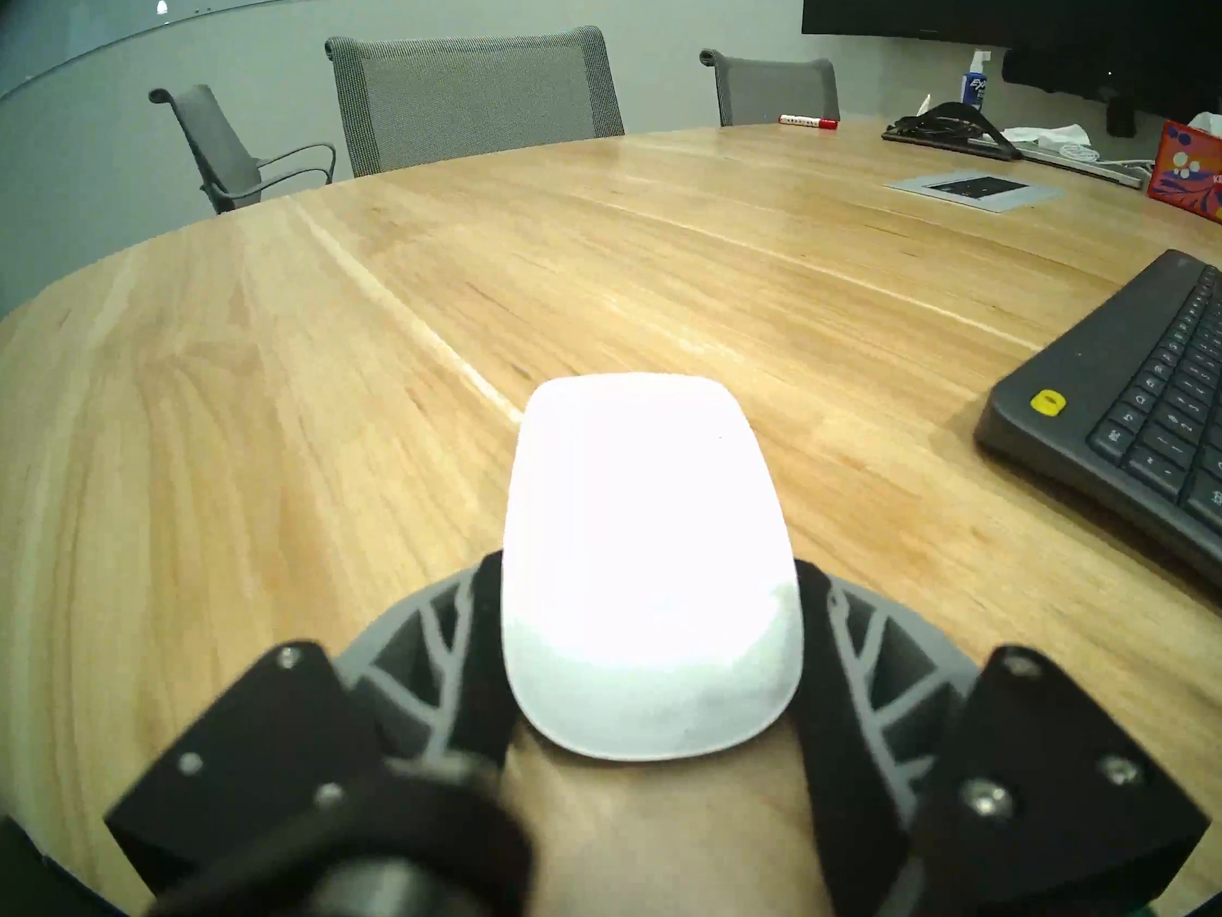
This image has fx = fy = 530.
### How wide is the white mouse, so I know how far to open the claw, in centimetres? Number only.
5.9

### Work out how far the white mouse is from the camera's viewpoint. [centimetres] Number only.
10.3

